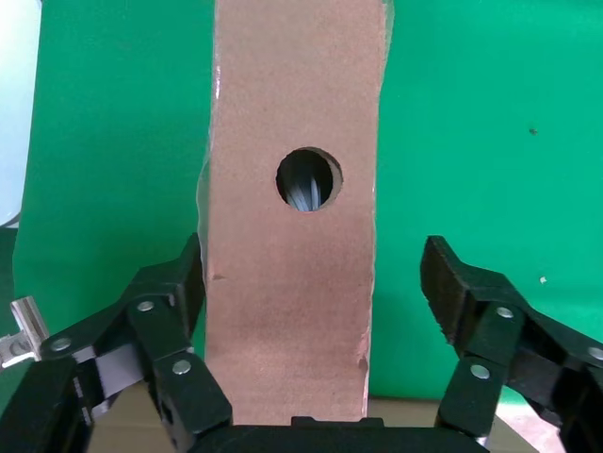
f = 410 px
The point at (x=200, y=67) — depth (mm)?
It's about 362 millimeters away.

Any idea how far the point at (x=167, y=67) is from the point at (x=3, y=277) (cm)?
The distance is about 25.9 centimeters.

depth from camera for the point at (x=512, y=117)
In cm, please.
Somewhere near 37.7 centimeters.

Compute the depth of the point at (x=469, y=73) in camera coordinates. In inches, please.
It's roughly 14.8 inches from the lens.

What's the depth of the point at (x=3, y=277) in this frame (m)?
0.392 meters, roughly.

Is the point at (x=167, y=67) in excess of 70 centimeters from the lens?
No

